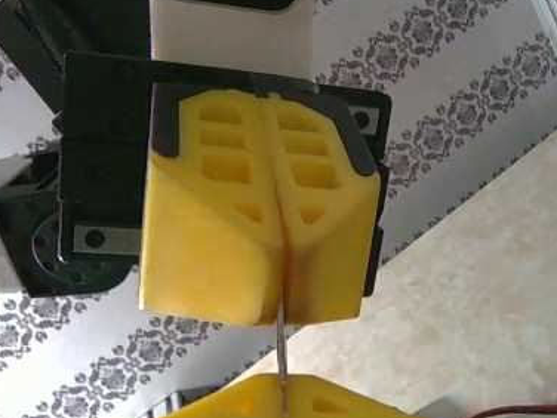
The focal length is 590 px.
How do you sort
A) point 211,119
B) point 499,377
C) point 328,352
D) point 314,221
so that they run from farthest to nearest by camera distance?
point 328,352, point 499,377, point 211,119, point 314,221

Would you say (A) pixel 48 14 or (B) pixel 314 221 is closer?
(B) pixel 314 221

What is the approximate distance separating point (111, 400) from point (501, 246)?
20.76 inches

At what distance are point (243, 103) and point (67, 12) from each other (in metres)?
0.110

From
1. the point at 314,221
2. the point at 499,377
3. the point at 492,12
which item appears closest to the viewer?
the point at 314,221

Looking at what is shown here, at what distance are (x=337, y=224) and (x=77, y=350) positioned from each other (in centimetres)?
71.0

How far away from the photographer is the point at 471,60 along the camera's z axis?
31.13 inches

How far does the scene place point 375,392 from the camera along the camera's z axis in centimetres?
57.8

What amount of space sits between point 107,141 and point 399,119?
665mm

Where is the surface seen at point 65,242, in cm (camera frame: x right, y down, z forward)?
(-6.5, 1.0, 17.9)

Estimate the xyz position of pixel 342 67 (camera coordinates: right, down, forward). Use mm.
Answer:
(83, -183, 748)

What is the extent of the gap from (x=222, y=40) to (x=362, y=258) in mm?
83

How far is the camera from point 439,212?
2.736ft

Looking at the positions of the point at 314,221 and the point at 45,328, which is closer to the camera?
the point at 314,221

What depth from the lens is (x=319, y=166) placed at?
128 mm

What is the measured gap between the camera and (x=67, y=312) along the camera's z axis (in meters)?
0.730

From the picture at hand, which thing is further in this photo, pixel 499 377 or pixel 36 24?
pixel 499 377

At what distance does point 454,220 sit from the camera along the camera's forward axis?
0.740 metres

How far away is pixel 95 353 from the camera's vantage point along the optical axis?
75.3cm

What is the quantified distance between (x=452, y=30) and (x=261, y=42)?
676mm

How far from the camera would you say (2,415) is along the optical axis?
2.427ft

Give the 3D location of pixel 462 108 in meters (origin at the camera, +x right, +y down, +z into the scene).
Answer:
(0.257, -0.140, 0.806)

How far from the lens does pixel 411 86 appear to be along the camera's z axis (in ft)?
2.554
